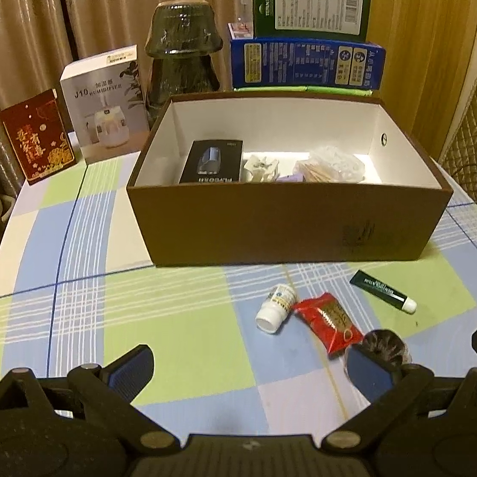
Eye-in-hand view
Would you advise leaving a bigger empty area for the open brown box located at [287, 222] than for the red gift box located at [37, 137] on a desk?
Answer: yes
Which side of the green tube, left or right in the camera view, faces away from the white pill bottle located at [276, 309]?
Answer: right
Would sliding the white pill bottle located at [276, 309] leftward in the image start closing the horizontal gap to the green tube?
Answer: no
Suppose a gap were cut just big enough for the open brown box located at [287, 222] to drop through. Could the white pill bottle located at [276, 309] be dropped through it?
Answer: yes
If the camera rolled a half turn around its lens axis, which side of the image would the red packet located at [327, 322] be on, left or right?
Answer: left
